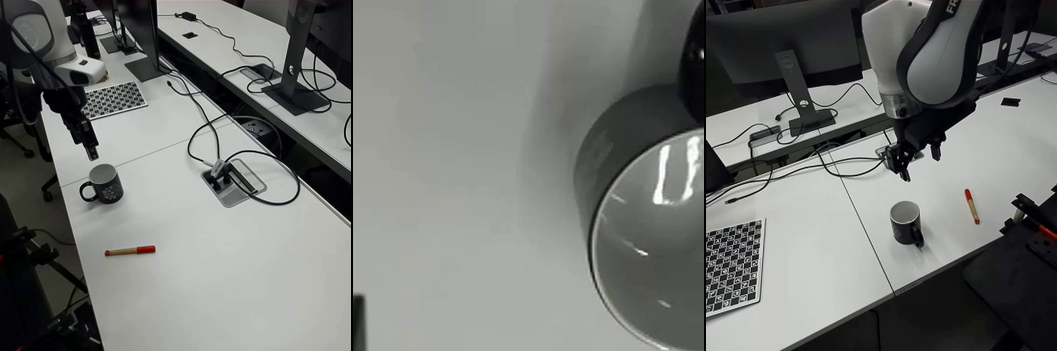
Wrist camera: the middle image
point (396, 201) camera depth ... 15.9 in
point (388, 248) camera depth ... 16.1 in
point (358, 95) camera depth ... 15.4 in
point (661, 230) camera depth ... 15.7 in
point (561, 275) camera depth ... 16.2 in
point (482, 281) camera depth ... 16.2 in
